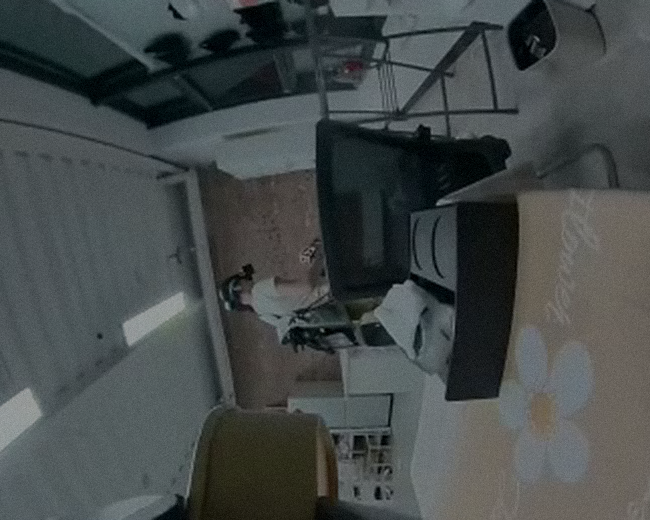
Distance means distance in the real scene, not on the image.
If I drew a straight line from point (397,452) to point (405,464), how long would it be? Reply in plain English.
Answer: Roughly 0.46 m.
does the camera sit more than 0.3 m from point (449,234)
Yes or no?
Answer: Yes
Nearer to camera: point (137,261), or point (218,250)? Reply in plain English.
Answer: Point (137,261), it seems.
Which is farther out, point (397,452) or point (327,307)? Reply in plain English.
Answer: Point (397,452), I'd say.
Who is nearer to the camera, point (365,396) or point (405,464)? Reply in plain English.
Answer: Point (405,464) is closer.
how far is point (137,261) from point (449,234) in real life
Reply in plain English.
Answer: About 4.01 m apart.
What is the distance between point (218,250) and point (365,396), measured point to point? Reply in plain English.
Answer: It's about 3.56 m.
